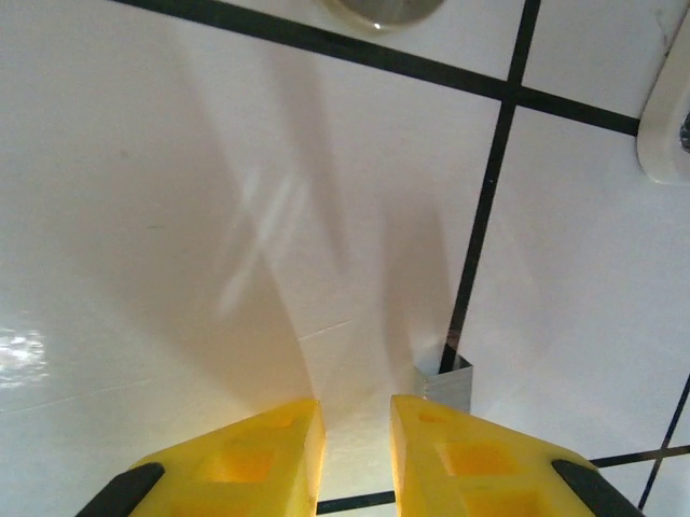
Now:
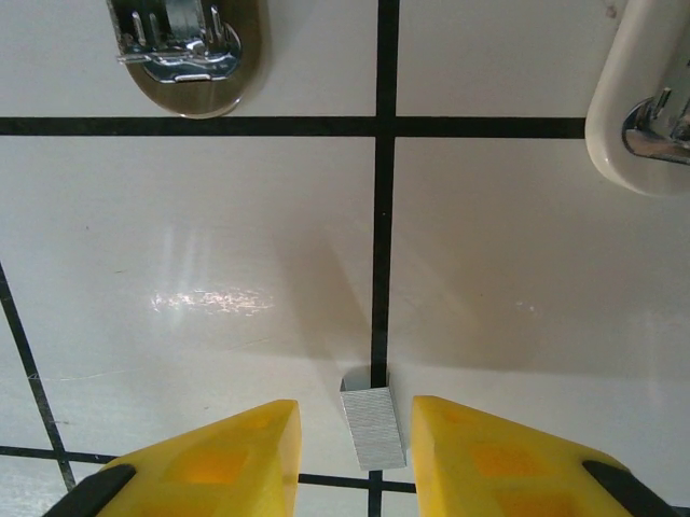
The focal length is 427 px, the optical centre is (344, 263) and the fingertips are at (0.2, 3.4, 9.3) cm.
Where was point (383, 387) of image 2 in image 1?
[463, 369]
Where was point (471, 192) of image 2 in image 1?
[559, 170]
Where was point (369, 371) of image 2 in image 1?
[441, 353]
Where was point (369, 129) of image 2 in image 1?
[498, 92]
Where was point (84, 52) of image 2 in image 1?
out of view
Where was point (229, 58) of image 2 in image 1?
out of view
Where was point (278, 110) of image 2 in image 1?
[426, 51]
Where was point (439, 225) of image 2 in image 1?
[530, 199]
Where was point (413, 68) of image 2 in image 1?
[544, 41]
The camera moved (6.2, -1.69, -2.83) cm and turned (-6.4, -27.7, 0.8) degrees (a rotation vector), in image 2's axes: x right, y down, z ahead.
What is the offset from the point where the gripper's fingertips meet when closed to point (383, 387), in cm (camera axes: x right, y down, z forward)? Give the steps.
Same point in image 1: (463, 369)
Lens distortion: small
With the camera's turn undone = (463, 369) rotated by (6.4, 27.7, -0.8) degrees = (740, 340)
Shift in x = 740 − 383 = 357 px
Pixels from centre = 740 − 344 = 396 px
Depth = (focal length × move right − pixels from centre × move ahead) ÷ shift = (427 × 6.2 − 396 × (-2.83)) ÷ 357 = (2647.4 − (-1120.68)) ÷ 357 = 3768.08 ÷ 357 = 10.6 cm
Right of the camera = (x − centre x) × depth ÷ focal length = (383 − 344) × 10.6 ÷ 427 = 1.0 cm
Down from the camera = (y − centre y) × depth ÷ focal length = (387 − 263) × 10.6 ÷ 427 = 3.1 cm
From the fingertips = (right, down, depth) − fingertips = (1.0, 3.1, 10.6) − (0.2, 3.4, 9.3) = (0.8, -0.3, 1.3) cm
Would closing now pinch that exact spot? maybe
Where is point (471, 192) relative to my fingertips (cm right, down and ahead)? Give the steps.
Same point in image 1: (559, 170)
Lens distortion: small
With the camera's turn undone = (559, 170) rotated by (6.4, 27.7, -0.8) degrees = (961, 43)
Shift in x = 961 − 471 = 490 px
Pixels from centre = 961 − 344 = 617 px
Depth = (focal length × move right − pixels from centre × move ahead) ÷ shift = (427 × 6.2 − 617 × (-2.83)) ÷ 490 = (2647.4 − (-1746.11)) ÷ 490 = 4393.51 ÷ 490 = 9.0 cm
Right of the camera = (x − centre x) × depth ÷ focal length = (471 − 344) × 9.0 ÷ 427 = 2.7 cm
Down from the camera = (y − centre y) × depth ÷ focal length = (192 − 263) × 9.0 ÷ 427 = -1.5 cm
From the fingertips = (right, down, depth) − fingertips = (2.7, -1.5, 9.0) − (0.2, 3.4, 9.3) = (2.5, -4.9, -0.3) cm
Would closing now pinch that exact spot? no
